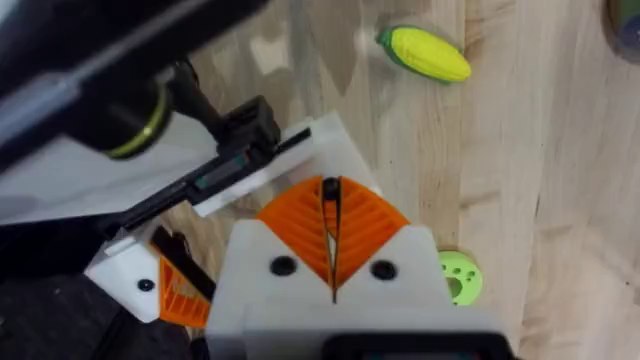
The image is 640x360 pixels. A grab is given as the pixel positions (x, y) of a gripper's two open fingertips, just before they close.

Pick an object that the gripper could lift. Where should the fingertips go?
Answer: [[408, 82], [437, 22]]

